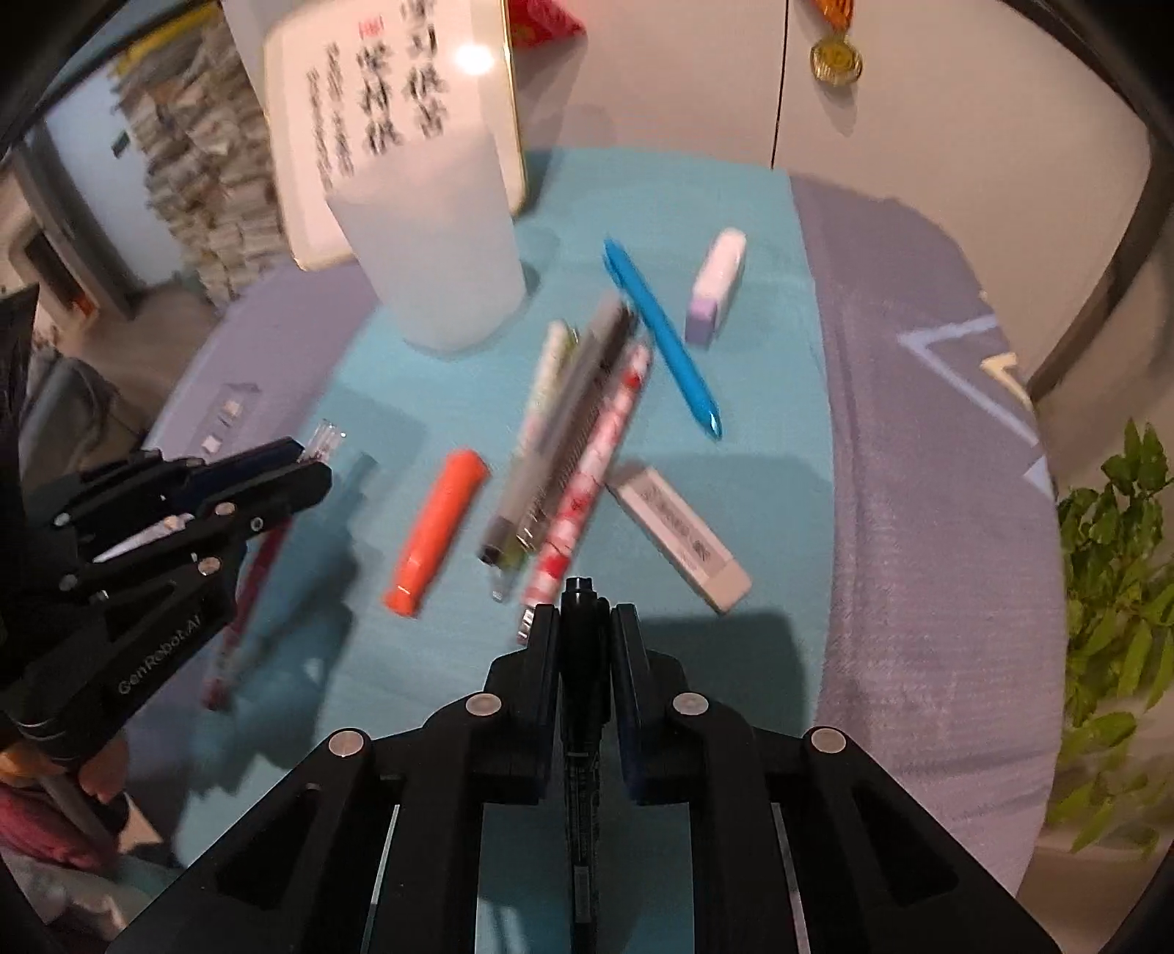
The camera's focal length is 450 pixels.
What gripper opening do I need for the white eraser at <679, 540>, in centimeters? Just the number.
1.8

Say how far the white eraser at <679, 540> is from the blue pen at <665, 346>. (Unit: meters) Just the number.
0.091

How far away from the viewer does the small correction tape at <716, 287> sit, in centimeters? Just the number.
18.4

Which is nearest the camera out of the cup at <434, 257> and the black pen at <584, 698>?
black pen

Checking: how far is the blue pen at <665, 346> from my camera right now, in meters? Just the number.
0.189

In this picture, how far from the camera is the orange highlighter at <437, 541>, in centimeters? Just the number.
15.8

